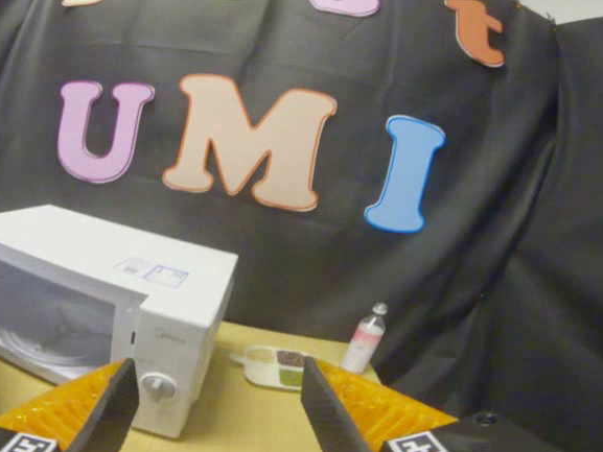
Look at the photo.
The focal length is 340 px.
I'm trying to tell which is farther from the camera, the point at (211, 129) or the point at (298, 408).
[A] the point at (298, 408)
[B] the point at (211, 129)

[B]

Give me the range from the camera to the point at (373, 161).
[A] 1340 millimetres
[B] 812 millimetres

[B]

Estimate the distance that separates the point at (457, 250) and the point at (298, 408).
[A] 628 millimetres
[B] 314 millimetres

[A]

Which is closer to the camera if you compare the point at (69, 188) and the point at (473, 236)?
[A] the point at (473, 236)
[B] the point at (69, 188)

[B]

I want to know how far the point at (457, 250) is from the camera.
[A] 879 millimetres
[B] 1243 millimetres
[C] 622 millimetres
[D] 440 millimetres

[A]

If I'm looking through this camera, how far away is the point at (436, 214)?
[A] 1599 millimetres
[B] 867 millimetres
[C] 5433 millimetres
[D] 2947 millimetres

[B]

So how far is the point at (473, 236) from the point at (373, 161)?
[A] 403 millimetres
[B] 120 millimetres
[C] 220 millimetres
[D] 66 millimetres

[A]

